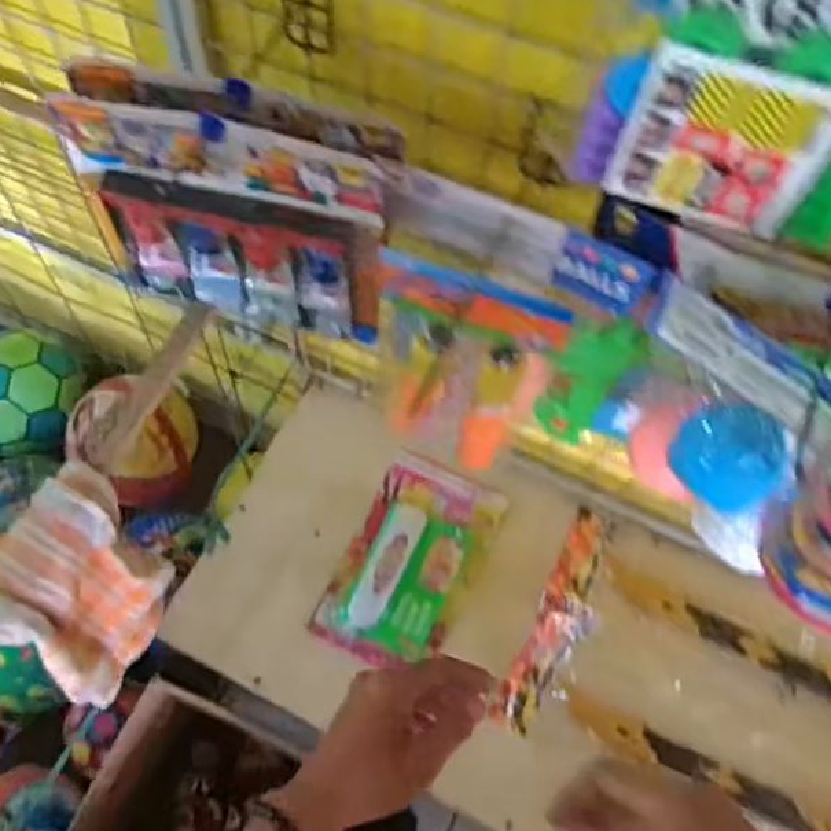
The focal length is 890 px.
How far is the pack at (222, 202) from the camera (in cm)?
65.5
